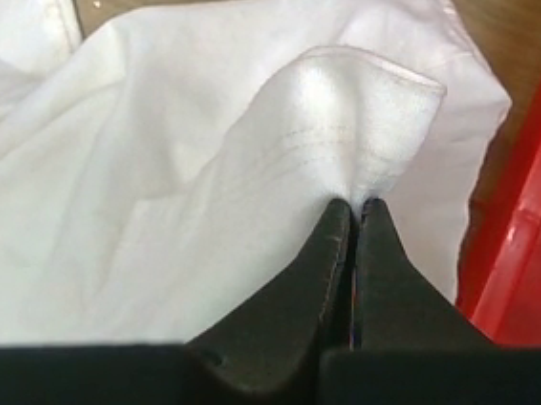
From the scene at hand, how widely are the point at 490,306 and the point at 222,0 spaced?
0.159m

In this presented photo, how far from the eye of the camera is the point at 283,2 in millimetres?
295

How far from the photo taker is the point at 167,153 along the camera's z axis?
0.954 ft

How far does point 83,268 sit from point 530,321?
0.655 ft

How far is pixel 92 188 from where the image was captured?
287mm

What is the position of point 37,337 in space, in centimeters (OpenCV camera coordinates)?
(-8.3, 4.8, 29.3)

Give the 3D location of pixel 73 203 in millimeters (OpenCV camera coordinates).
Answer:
(-71, 0, 289)

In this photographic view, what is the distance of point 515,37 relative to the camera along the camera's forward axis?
33.9 cm

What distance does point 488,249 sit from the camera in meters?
0.284

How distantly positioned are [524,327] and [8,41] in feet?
0.860

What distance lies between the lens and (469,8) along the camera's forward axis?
0.337 m

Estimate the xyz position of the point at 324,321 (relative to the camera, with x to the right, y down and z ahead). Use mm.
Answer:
(7, 14, 90)

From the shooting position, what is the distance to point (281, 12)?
0.294 meters

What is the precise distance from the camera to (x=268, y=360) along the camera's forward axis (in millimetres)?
77

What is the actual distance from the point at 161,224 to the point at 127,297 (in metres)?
0.028

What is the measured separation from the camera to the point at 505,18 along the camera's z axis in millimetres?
338
